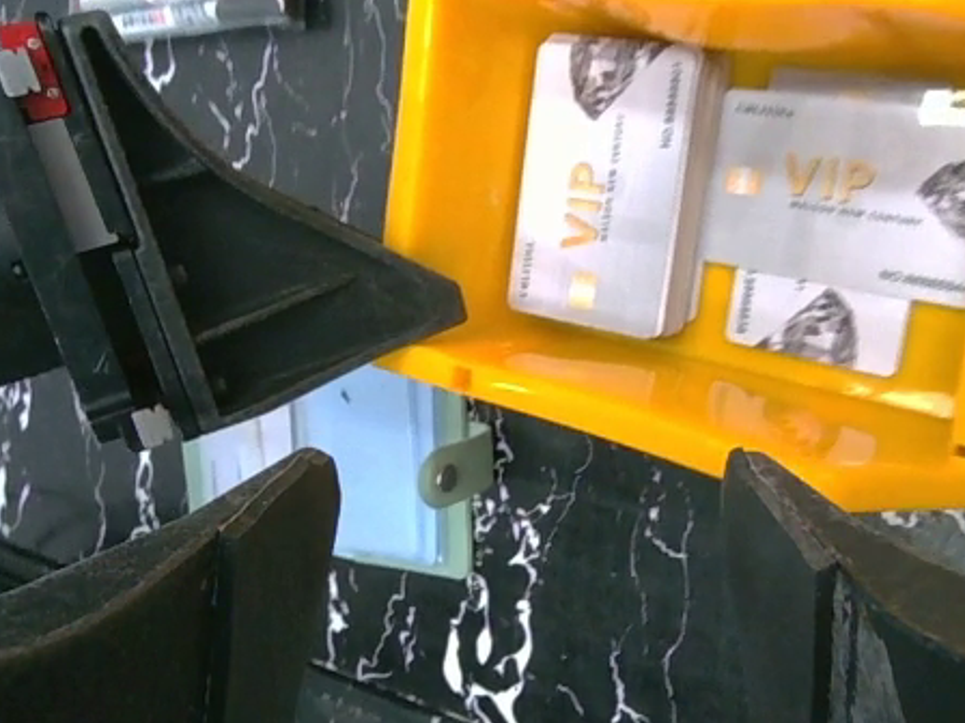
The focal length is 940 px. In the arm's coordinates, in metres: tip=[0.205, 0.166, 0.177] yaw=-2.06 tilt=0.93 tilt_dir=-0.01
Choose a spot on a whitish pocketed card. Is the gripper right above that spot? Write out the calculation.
Whitish pocketed card: pixel (795, 317)
Spot straight below the gripper: (769, 392)
Error right in the picture: about -0.001 m
Error up in the picture: about 0.020 m
Picture right, in the arm's axes = (cos(yaw), sin(yaw)) = (cos(-2.06), sin(-2.06)) = (-0.470, -0.883)
Picture up, in the arm's axes = (-sin(yaw), cos(yaw)) = (0.883, -0.470)
Move = error right * picture right + error up * picture up = -0.001 * (-0.470, -0.883) + 0.020 * (0.883, -0.470) = (0.018, -0.009) m
Target = tip + move = (0.205, 0.166) + (0.018, -0.009) = (0.223, 0.157) m
Distance to move = sqrt(0.018^2 + (-0.009)^2) = 0.02012 m
Lined up (within 0.02 m)? 0.02012 >= 0.02, so no
